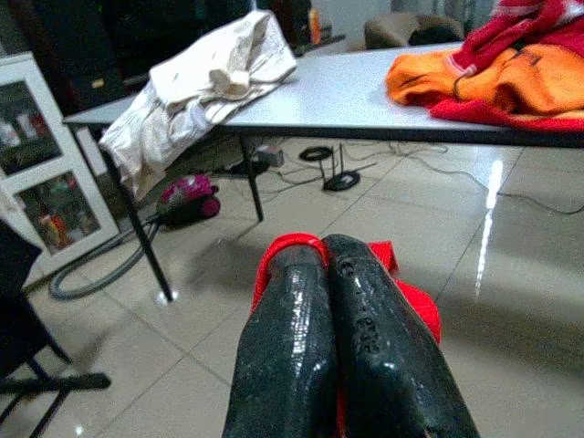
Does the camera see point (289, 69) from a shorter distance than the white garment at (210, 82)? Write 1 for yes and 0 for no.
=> 0
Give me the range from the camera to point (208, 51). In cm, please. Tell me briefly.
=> The z-distance from the camera to point (208, 51) is 79.1 centimetres.
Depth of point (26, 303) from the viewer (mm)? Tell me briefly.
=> The camera sees point (26, 303) at a depth of 876 millimetres.
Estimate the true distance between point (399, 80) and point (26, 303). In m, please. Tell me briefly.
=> The vector from point (399, 80) to point (26, 303) has a length of 0.952 metres.
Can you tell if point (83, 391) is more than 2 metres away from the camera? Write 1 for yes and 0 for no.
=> 0
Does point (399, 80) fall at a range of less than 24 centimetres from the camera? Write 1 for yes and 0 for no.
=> 0
